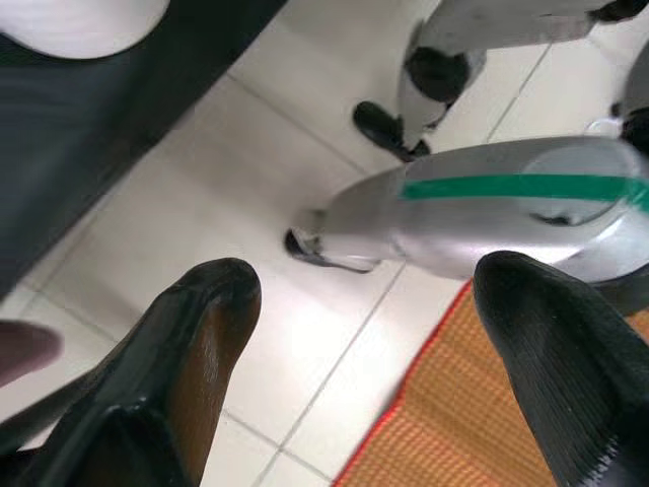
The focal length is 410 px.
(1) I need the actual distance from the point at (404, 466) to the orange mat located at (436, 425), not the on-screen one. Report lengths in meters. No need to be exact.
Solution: 0.10 m
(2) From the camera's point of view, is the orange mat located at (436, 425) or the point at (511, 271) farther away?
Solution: The orange mat located at (436, 425)
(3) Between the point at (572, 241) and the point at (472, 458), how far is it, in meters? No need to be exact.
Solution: 0.73 m
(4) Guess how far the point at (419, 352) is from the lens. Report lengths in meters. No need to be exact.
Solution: 0.80 m
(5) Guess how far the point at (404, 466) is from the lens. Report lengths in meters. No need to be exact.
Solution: 0.78 m
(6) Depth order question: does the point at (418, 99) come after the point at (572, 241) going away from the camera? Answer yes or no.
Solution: Yes
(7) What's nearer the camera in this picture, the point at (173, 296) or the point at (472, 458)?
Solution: The point at (173, 296)
